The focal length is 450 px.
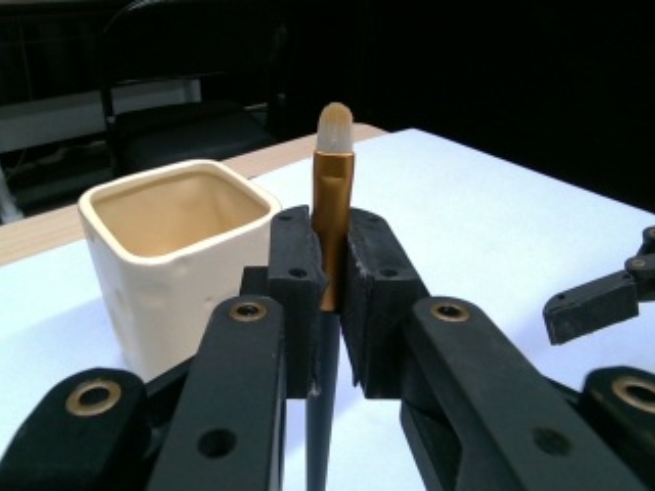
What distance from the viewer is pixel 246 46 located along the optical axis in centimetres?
98.2

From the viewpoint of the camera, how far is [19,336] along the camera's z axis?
27.4cm

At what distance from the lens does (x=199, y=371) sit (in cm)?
6.0

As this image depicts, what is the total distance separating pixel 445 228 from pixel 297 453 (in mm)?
260

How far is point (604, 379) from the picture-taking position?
0.207 feet

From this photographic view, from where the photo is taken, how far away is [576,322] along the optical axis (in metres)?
0.206

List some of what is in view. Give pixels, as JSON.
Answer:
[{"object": "cream cup", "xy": [172, 254]}]

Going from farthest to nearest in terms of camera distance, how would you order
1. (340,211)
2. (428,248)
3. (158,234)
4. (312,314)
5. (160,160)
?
(160,160)
(428,248)
(158,234)
(340,211)
(312,314)

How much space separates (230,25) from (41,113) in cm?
88.8

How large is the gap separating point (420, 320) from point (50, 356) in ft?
0.889

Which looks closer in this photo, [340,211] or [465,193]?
[340,211]

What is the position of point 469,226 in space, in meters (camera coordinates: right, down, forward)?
(0.132, -0.018, 0.425)

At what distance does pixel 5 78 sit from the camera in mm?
1439

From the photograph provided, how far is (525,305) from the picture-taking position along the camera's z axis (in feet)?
1.109

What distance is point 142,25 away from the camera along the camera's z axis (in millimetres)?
811

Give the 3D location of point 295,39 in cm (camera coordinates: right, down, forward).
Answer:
(-7.6, -48.7, 104.7)

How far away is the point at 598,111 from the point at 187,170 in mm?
995
